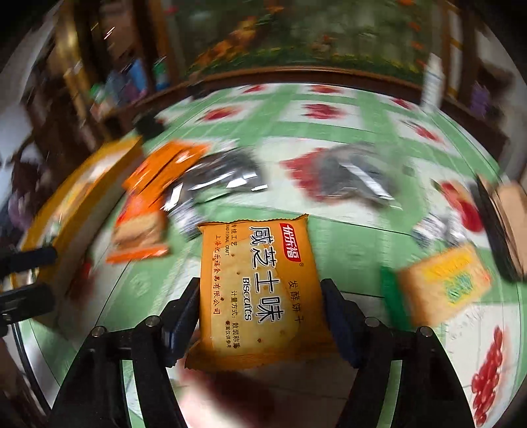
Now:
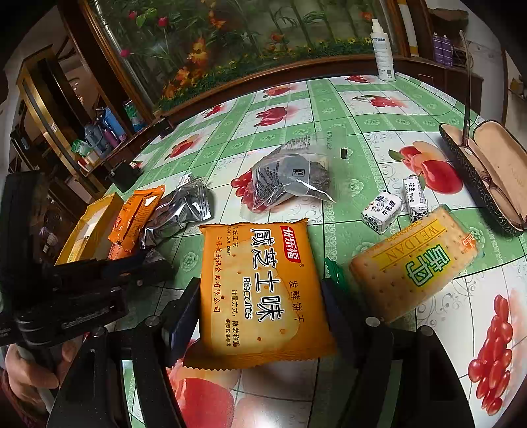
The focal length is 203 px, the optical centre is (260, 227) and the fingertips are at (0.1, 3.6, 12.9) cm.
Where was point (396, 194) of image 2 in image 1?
[439, 220]
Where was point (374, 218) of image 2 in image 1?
[423, 236]
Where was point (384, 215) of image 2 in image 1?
[431, 235]
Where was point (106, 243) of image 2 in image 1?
[117, 190]
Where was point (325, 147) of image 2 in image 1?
[392, 156]
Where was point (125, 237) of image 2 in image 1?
[146, 188]
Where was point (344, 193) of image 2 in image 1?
[397, 205]
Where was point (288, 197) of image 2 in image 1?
[352, 194]
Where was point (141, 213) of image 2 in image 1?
[172, 168]
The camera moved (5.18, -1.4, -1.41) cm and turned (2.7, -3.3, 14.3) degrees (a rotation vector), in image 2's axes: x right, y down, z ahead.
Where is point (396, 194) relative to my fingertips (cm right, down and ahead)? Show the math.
In image 1: (439, 220)
Lens distortion: too large to triangulate
Estimated depth ≈ 14.3 cm
Right of the camera ≈ 11.6 cm
Down from the camera ≈ -2.8 cm
From the fingertips = (right, down, depth) − fingertips = (11.6, -2.8, 14.3) − (0.1, 3.6, 12.9) = (11.5, -6.4, 1.4) cm
Is that point where the fingertips would close? no
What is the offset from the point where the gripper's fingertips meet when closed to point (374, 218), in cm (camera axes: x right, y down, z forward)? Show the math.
In image 1: (423, 236)
Lens distortion: too large to triangulate
Estimated depth ≈ 12.4 cm
Right of the camera ≈ 7.9 cm
Down from the camera ≈ -0.6 cm
From the fingertips = (right, down, depth) − fingertips = (7.9, -0.6, 12.4) − (0.1, 3.6, 12.9) = (7.8, -4.2, -0.5) cm
Is that point where the fingertips would close? no
